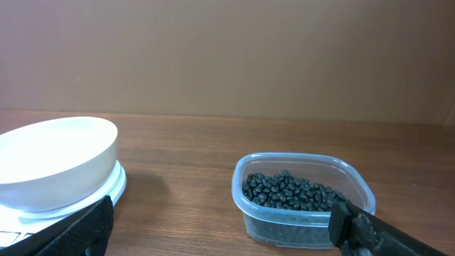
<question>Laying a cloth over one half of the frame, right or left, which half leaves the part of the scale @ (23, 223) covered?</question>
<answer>left</answer>
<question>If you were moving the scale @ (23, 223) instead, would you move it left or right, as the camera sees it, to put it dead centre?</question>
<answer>right</answer>
